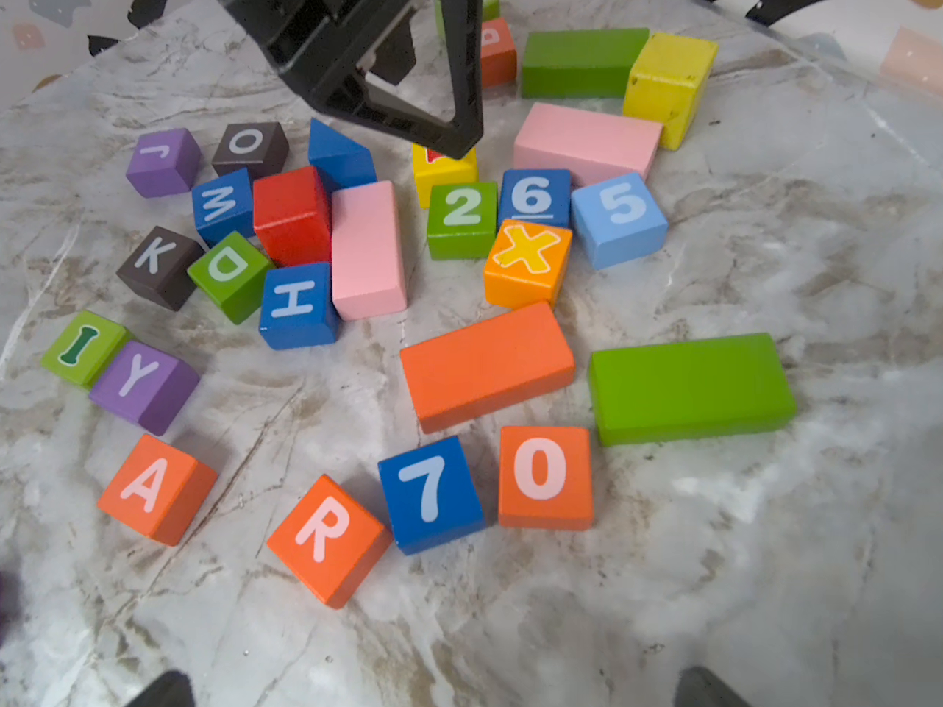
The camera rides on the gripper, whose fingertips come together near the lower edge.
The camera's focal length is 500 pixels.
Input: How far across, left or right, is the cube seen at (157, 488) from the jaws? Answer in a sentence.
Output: I'd say 102 millimetres left.
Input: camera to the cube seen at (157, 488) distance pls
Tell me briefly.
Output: 179 millimetres or so.
